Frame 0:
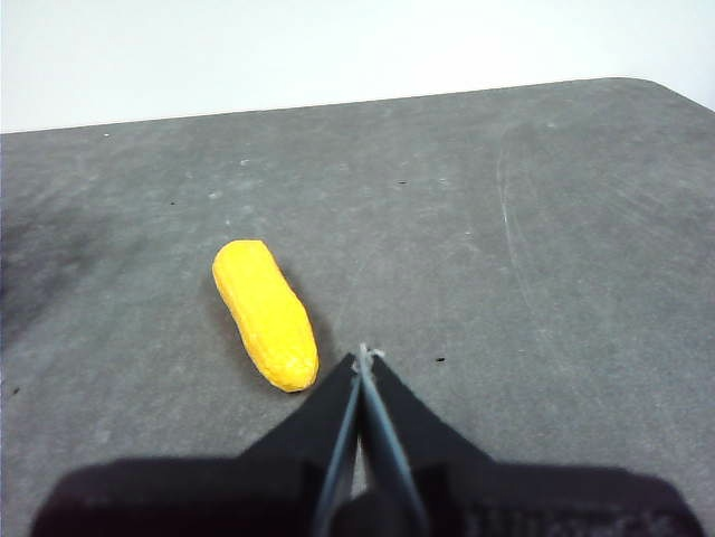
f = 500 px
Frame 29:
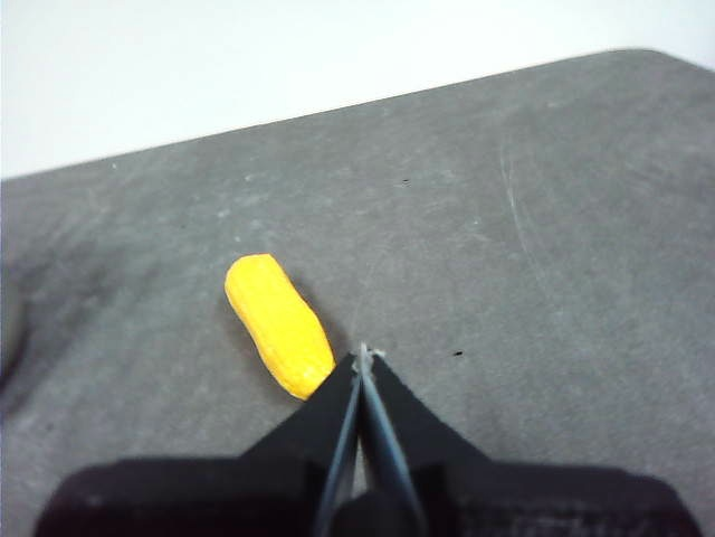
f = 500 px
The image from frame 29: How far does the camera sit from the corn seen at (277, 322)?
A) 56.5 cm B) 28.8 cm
B) 28.8 cm
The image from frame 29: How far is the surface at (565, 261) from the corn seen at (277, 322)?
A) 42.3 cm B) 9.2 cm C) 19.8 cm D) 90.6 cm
C) 19.8 cm
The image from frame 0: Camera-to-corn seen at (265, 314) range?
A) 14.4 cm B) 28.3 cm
B) 28.3 cm
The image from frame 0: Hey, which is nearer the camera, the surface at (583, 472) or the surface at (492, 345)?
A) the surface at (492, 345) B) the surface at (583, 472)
B) the surface at (583, 472)
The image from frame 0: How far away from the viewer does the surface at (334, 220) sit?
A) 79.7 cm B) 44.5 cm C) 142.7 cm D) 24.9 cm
B) 44.5 cm
